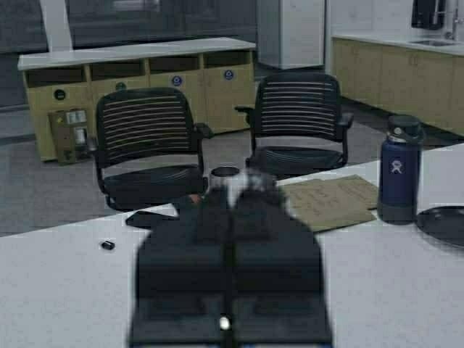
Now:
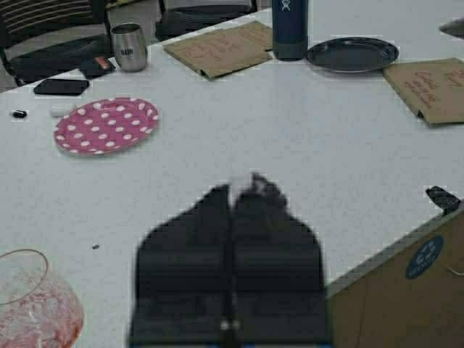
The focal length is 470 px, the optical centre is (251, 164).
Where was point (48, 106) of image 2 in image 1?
[136, 241]
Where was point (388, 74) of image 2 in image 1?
out of view
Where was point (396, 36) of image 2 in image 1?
out of view
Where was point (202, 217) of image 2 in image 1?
on the gripper
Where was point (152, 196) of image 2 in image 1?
out of view
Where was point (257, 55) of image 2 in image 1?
[359, 213]
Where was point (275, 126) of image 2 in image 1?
[381, 303]
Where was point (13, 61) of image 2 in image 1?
[107, 181]
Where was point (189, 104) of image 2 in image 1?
hidden
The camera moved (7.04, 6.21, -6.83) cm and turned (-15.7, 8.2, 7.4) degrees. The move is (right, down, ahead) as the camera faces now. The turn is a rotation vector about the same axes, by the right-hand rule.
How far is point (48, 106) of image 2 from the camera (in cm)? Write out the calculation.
Match in image 1: (136, 241)
Lens distortion: small
Corrected for the turn = (136, 241) rotated by (15.7, -8.2, -7.4) degrees = (66, 131)
Shift in y = 131 - 106 = 25 px
Pixels from centre = 131 - 164 = -33 px
Depth = (focal length * move down - pixels from centre * move ahead) / shift = (470 * 6.21 - (-33) * (-6.83)) / 25 = (2918.7 - 225.39) / 25 = 2693.31 / 25 = 107.7 cm
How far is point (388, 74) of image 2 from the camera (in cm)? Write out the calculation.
Match in image 1: out of view, so can't triangulate
Estimated depth ~ 102.9 cm
